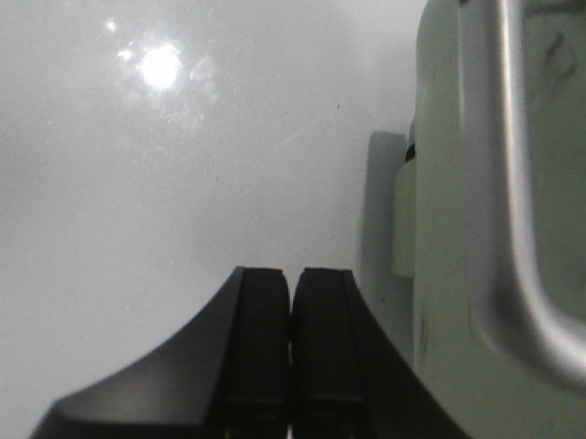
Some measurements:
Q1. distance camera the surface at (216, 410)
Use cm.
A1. 6.8 cm

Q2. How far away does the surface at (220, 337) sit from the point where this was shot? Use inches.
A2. 3.3 in

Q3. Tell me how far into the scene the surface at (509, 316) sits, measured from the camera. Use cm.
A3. 12.4 cm

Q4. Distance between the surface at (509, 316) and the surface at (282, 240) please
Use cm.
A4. 21.3 cm

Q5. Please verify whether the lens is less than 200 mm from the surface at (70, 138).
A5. No

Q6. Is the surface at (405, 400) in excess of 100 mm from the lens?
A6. No

